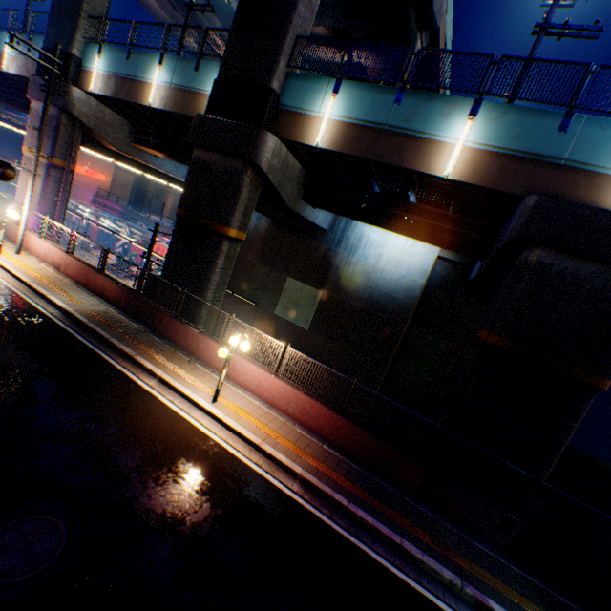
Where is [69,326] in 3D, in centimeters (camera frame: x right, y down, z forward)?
(-871, 76, 1126)

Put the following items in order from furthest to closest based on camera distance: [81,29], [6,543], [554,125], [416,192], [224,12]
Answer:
[224,12] > [81,29] > [416,192] > [554,125] > [6,543]

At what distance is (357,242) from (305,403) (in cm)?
1333

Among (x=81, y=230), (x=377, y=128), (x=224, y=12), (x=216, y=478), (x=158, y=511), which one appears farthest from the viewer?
(x=81, y=230)

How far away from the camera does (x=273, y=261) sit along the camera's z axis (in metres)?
23.2

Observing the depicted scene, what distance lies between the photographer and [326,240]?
70.2 ft

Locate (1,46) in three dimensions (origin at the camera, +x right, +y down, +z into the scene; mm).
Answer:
(-21119, -18003, 21219)

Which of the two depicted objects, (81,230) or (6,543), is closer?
(6,543)

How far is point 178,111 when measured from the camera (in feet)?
49.3

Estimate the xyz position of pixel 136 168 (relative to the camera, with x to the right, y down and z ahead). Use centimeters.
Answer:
(-1300, -1057, 2358)

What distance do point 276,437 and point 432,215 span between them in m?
11.3

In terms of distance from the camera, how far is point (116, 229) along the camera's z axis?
47781 millimetres

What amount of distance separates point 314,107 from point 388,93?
2.86 metres

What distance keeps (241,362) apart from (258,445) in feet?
10.8

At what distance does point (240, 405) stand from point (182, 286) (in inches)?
274

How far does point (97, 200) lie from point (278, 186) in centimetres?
4925

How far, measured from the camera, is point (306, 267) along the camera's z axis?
22.1m

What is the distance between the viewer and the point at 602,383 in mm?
8336

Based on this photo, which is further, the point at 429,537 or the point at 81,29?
the point at 81,29

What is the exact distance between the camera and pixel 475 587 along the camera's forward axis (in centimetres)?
668

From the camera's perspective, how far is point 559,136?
9.07 meters

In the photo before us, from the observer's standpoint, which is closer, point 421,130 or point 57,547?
point 57,547

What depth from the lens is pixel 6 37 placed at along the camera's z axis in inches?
824
